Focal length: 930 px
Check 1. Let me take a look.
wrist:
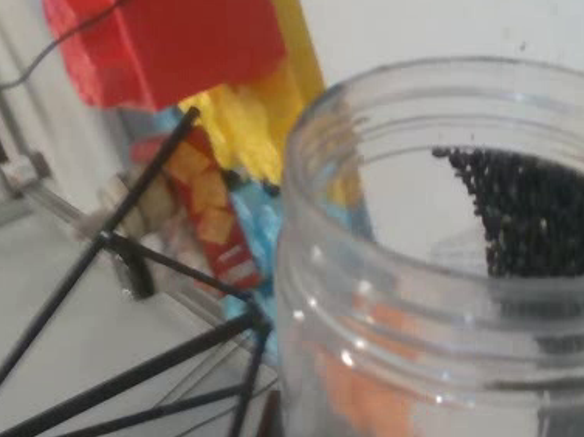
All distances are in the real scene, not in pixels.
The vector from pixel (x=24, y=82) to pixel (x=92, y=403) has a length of 85.4 cm.
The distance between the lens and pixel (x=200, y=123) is 112.9 cm.
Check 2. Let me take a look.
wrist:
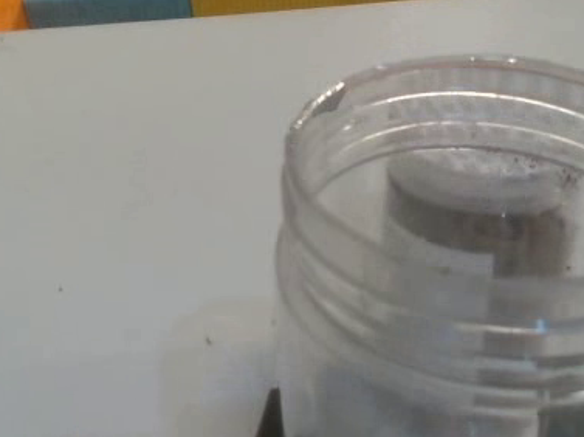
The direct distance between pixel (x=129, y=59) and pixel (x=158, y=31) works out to 3.5 cm.
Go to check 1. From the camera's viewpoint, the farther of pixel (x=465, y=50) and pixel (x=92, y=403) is pixel (x=92, y=403).
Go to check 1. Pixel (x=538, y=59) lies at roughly 47.0 cm from the camera.
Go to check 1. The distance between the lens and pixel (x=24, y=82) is 172.9 cm.
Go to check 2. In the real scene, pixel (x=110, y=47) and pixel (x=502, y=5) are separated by 23.7 cm, point to point.
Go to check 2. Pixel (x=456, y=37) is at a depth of 55.4 cm.
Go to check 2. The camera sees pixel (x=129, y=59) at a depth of 55.0 cm.
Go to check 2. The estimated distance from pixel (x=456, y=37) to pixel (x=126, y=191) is 22.2 cm.
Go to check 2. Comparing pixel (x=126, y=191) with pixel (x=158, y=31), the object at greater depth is pixel (x=158, y=31).
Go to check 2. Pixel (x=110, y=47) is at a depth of 56.2 cm.
